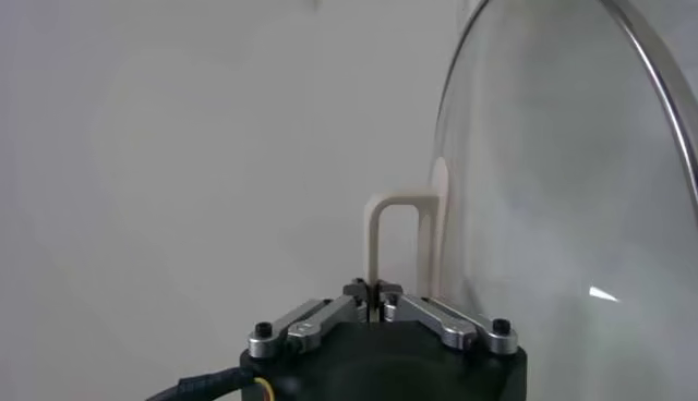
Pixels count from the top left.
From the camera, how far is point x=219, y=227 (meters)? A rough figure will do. roughly 0.48 m
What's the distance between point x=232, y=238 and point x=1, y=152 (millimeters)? roughly 321 mm
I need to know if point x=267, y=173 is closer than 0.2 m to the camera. no
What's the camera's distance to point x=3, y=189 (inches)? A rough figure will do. roughly 19 in
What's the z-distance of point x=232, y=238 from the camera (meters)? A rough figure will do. roughly 0.48 m
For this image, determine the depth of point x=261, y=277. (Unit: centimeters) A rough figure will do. roughly 48 cm
